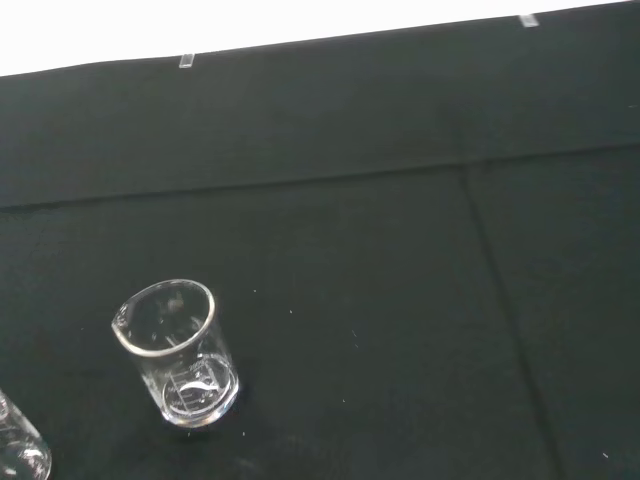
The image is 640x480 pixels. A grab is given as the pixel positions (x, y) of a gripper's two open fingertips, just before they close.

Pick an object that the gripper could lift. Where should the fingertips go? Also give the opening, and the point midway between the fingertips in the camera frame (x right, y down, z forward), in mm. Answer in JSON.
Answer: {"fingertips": [[112, 365], [232, 311]], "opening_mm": 90, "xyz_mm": [-107, 70, 443]}

